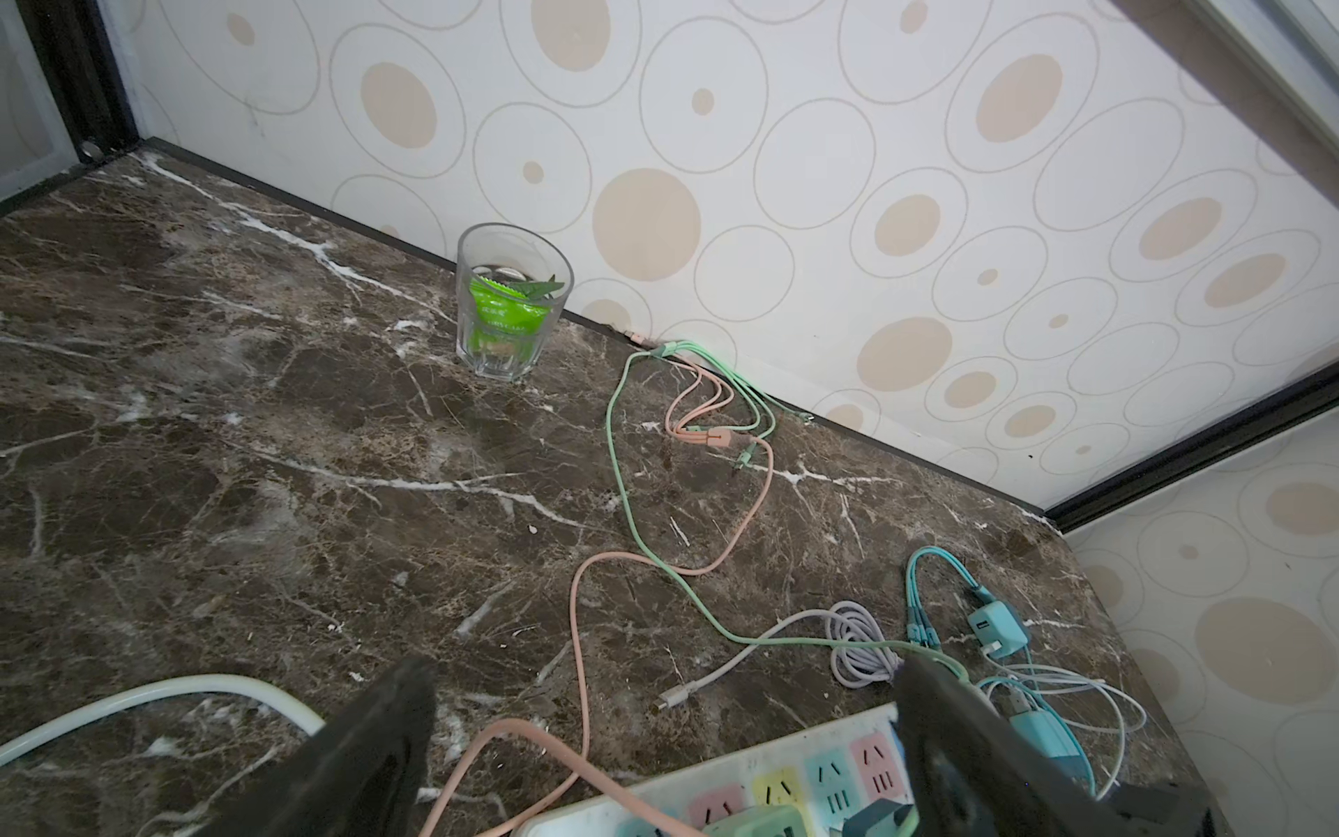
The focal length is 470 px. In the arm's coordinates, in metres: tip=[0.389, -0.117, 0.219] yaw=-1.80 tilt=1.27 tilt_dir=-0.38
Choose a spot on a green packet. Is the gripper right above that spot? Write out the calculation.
Green packet: at (510, 303)
Spot straight below the gripper: (479, 811)
Gap right in the picture ~ -0.062 m, after correcting for the viewing angle (in raw pixels, the point is right of the landing spot)
Gap up in the picture ~ 0.260 m
Picture right, in the arm's axes = (cos(yaw), sin(yaw)) = (cos(-1.80), sin(-1.80)) = (-0.227, -0.974)
Picture up, in the arm's axes = (-sin(yaw), cos(yaw)) = (0.974, -0.227)
Move = gap right * picture right + gap up * picture up = -0.062 * (-0.227, -0.974) + 0.260 * (0.974, -0.227) = (0.267, 0.001) m
Goal = tip + move = (0.389, -0.117) + (0.267, 0.001) = (0.656, -0.116) m
Length of the move = sqrt(0.267**2 + 0.001**2) = 0.267 m
Lined up (within 0.02 m)? 0.267 >= 0.02, so no
